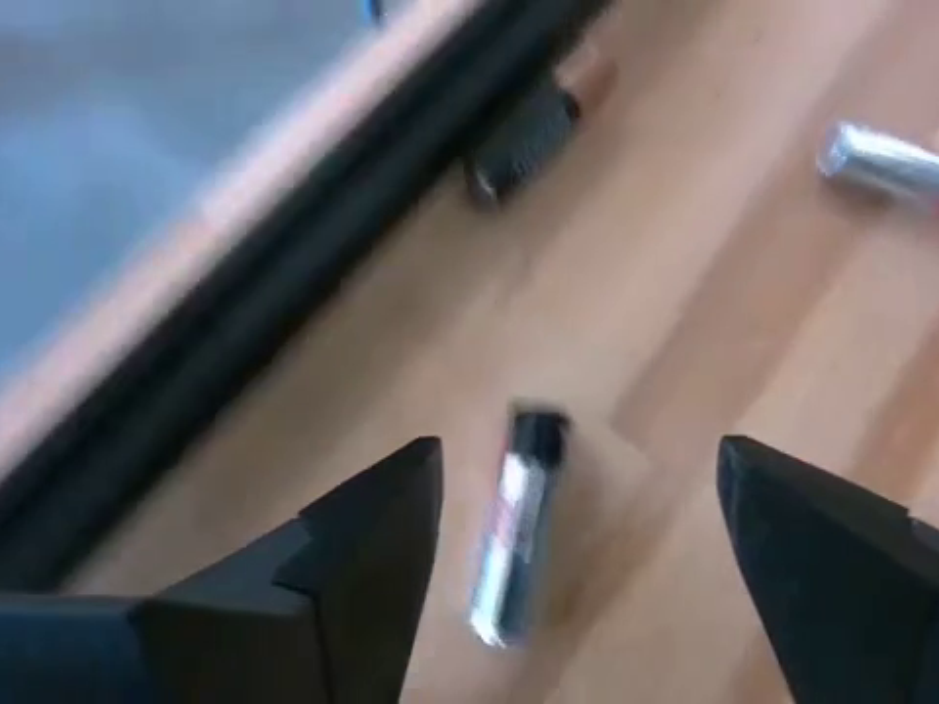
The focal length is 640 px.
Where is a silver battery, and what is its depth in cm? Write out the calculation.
Location: (513, 527)
Edges: (493, 646), (540, 410)
Apparent size = √((540 − 493)² + (646 − 410)²) = 241 px
Real size ≈ 4.9 cm
Distance = focal length × real size ÷ apparent size = 640 × 4.9 ÷ 241 = 13.0 cm
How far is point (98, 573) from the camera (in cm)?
12.9
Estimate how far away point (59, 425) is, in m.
0.12
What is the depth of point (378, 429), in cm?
14.0
